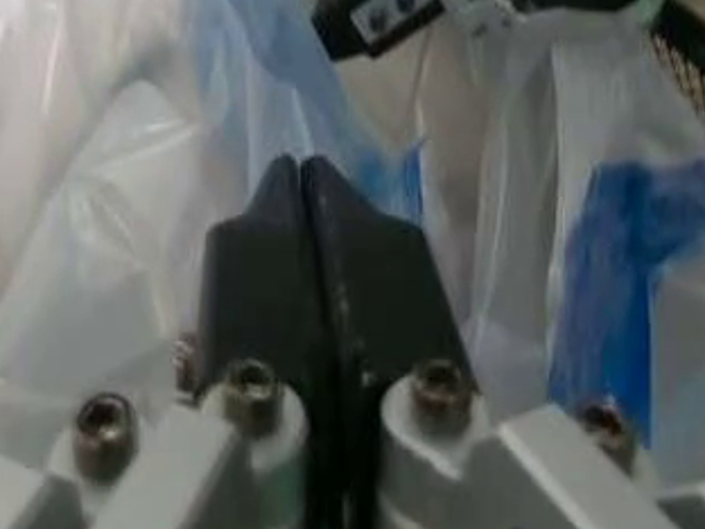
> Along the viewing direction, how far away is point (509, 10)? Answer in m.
0.195
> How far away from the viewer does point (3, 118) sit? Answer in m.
0.430
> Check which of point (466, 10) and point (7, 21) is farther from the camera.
point (7, 21)
